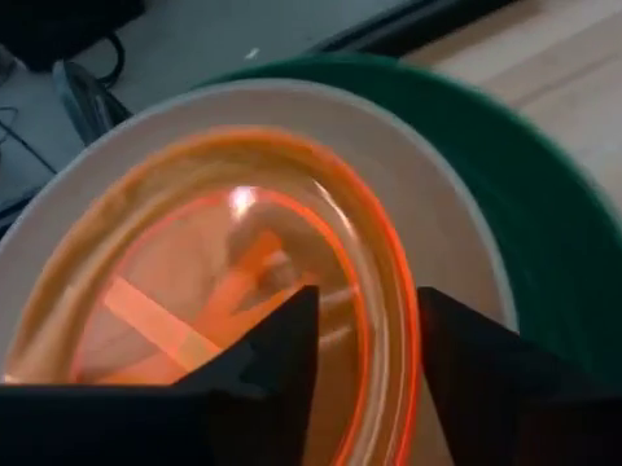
* **further back: pixel (x=34, y=413) or pixel (x=509, y=190):** pixel (x=509, y=190)
* **further back: pixel (x=394, y=155) or pixel (x=236, y=110):** pixel (x=236, y=110)
* **further back: pixel (x=410, y=232) or pixel (x=494, y=20):** pixel (x=494, y=20)
* **pixel (x=494, y=20)–pixel (x=509, y=190) distance:** 13.3 centimeters
* **pixel (x=279, y=181) depth from viewpoint:** 15.0 centimeters
* **distance from pixel (x=236, y=110) to pixel (x=410, y=232):** 8.5 centimeters
* **dist pixel (x=394, y=155) to pixel (x=34, y=413):** 12.5 centimeters
